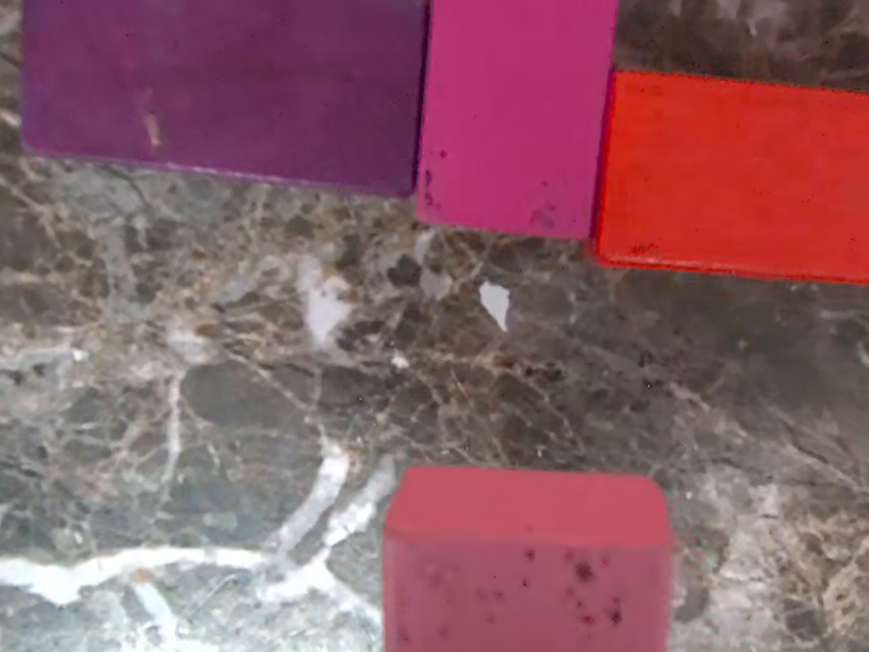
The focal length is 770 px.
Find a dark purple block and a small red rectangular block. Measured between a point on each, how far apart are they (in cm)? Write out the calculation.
Dark purple block: pixel (188, 66), depth ≈ 11.6 cm
Small red rectangular block: pixel (756, 180), depth ≈ 12.5 cm
Offset across the image ≈ 9.0 cm
Depth offset = 12.5 - 11.6 = 0.9 cm
Straight-line distance = √(offset across the image² + depth offset²) = √(9.0² + 0.9²) = 9.0 cm
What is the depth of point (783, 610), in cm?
15.5
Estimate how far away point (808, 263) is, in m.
0.128
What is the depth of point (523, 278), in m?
0.139
